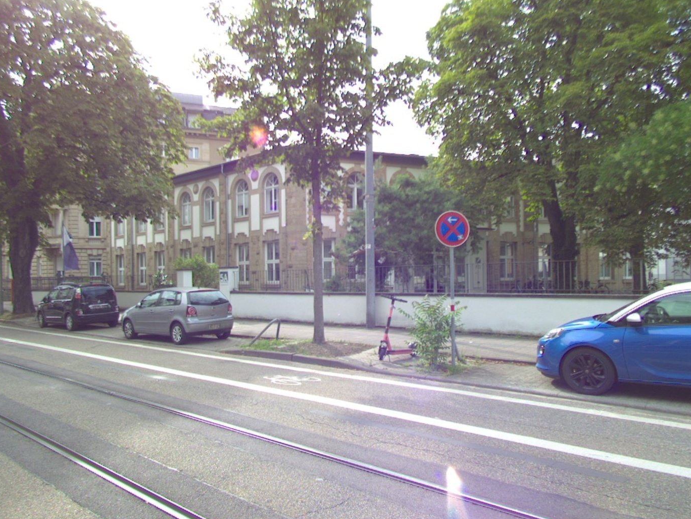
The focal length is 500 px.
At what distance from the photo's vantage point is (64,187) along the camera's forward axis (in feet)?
67.1

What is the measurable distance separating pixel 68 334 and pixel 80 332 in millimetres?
455

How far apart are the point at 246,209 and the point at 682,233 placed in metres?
19.9

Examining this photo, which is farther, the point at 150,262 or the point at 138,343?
the point at 150,262

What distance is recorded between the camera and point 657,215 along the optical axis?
1892 cm

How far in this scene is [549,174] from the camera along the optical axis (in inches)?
760

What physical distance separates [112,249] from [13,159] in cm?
1617

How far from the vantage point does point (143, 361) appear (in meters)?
9.78

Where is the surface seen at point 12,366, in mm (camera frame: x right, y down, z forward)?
(-6391, 1985, 9235)

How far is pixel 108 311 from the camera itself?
56.7ft

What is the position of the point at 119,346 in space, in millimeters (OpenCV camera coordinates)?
(-5813, 2178, 12566)

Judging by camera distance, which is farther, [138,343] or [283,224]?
[283,224]

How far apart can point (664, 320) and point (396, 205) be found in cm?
1440

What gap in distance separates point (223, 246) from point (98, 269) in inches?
946

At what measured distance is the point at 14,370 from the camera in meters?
8.74

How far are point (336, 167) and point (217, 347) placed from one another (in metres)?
5.26

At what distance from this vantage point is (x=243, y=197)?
28239 mm

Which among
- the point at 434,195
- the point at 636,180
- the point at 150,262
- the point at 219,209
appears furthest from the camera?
the point at 150,262

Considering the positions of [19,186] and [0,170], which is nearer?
[0,170]

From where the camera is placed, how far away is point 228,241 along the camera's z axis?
28708mm

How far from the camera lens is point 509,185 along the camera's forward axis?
2034 cm

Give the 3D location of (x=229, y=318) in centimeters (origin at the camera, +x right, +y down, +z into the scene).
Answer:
(-315, 155, 1342)

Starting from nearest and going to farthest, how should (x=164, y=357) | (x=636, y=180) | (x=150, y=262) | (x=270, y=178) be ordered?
(x=164, y=357) → (x=636, y=180) → (x=270, y=178) → (x=150, y=262)
